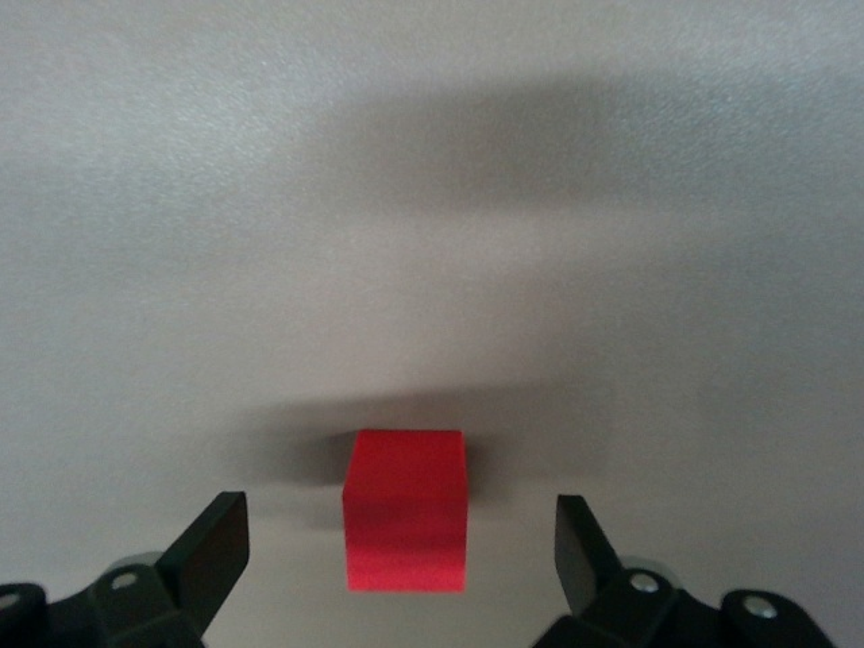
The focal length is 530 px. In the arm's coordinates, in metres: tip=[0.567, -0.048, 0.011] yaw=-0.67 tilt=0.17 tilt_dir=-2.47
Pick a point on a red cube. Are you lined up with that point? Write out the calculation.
Red cube: pixel (407, 485)
Where the gripper would land: (403, 527)
Gap right in the image ≈ 0.004 m
Gap up in the image ≈ 0.027 m
Image right, in the arm's axes = (cos(yaw), sin(yaw)) = (cos(-0.67), sin(-0.67)) = (0.784, -0.621)
Image up, in the arm's axes = (-sin(yaw), cos(yaw)) = (0.621, 0.784)
Move = gap right × image right + gap up × image up = 0.004 × (0.784, -0.621) + 0.027 × (0.621, 0.784) = (0.020, 0.019) m
Goal = tip + move = (0.567, -0.048) + (0.020, 0.019) = (0.587, -0.029) m
Length of the move = √(0.020² + 0.019²) = 0.028 m
Lined up (within 0.02 m)? 0.028 ≥ 0.02, so no
